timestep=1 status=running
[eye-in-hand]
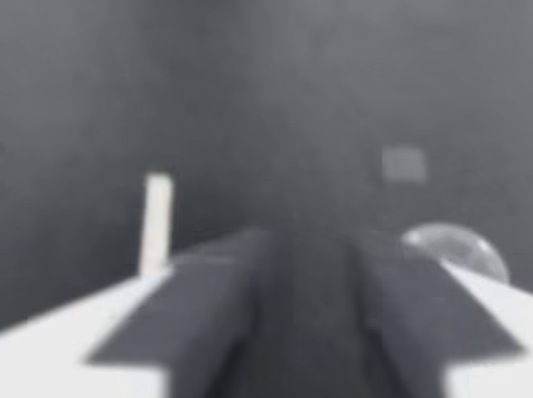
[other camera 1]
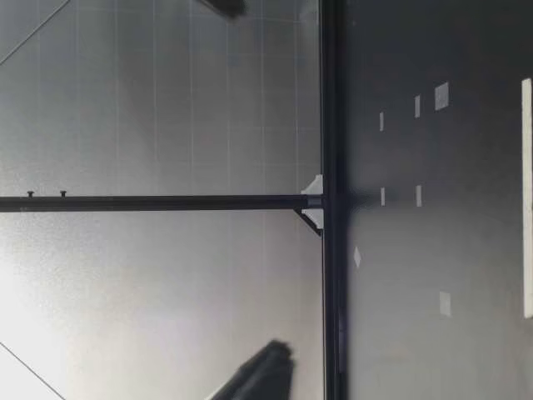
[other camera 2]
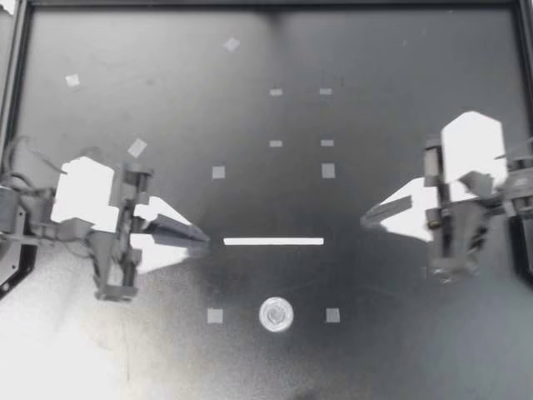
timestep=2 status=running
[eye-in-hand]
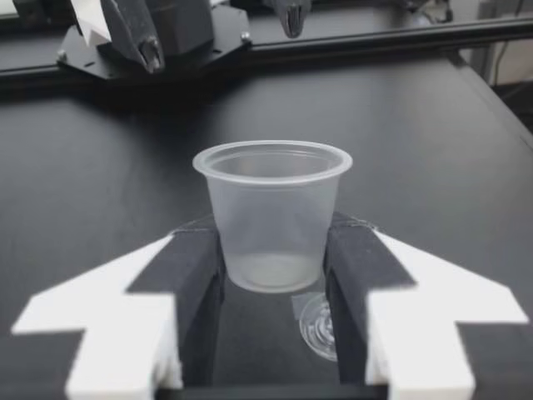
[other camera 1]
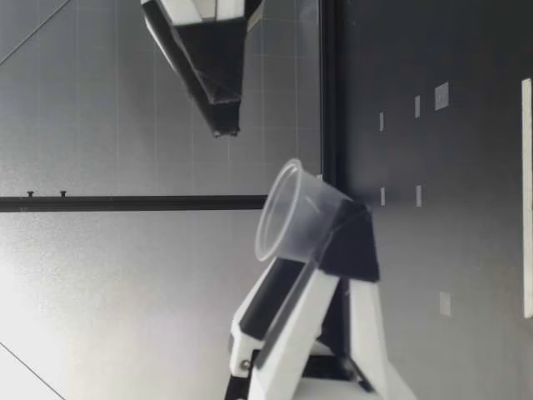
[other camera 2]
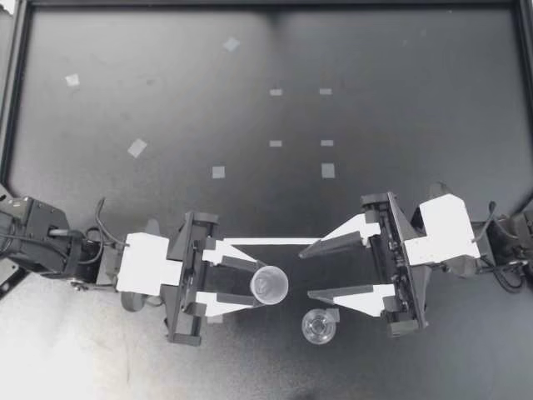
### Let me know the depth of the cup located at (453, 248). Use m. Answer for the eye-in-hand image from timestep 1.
0.32m.

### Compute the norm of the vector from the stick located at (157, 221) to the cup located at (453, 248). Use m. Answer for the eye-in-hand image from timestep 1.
0.12m.

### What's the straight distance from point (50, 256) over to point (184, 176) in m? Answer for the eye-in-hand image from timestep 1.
0.06m.

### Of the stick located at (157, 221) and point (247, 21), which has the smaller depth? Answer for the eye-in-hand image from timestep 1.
The stick located at (157, 221).

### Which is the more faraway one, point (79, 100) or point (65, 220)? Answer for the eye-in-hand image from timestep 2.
Point (79, 100).

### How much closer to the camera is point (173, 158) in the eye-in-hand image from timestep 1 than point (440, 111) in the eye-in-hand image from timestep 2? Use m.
0.08m.

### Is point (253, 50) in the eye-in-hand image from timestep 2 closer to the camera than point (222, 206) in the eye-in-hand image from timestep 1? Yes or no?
No.

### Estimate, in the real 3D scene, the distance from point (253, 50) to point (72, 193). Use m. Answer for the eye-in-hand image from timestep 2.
0.24m.

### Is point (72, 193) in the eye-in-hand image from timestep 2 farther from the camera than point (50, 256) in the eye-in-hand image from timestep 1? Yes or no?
Yes.

